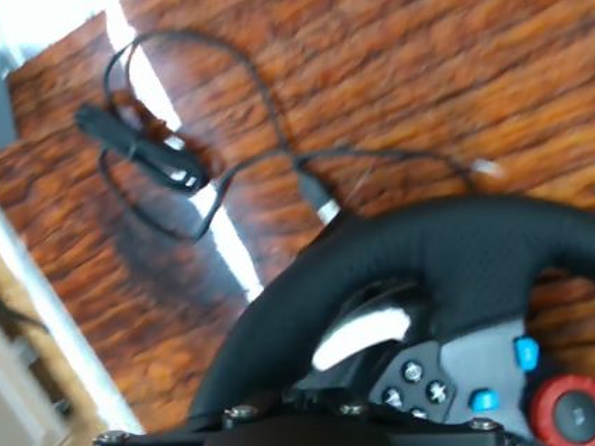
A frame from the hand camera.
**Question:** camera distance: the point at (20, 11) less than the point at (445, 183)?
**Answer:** No

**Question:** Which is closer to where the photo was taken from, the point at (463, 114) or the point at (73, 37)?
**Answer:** The point at (463, 114), it seems.

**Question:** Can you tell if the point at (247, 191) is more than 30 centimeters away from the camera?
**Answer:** Yes

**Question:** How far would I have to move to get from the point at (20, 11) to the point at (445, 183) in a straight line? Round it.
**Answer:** roughly 32 centimeters

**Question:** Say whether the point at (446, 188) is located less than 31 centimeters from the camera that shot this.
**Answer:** No

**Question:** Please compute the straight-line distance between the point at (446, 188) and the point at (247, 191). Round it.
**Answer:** It comes to 14 centimeters.

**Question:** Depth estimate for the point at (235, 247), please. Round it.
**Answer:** That's 48 centimeters.

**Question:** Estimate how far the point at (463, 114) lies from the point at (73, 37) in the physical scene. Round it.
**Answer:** 27 centimeters

